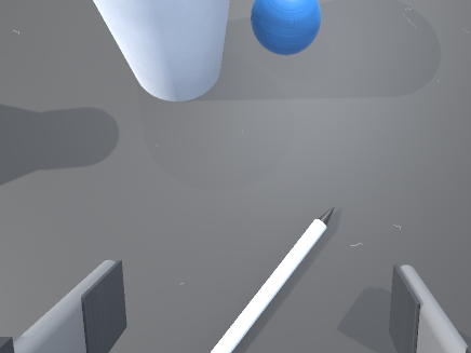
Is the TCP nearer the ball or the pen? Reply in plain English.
I'd say the pen.

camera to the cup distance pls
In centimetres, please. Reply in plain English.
That's 19.5 centimeters.

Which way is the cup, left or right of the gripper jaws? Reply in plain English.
Going by the photo, left.

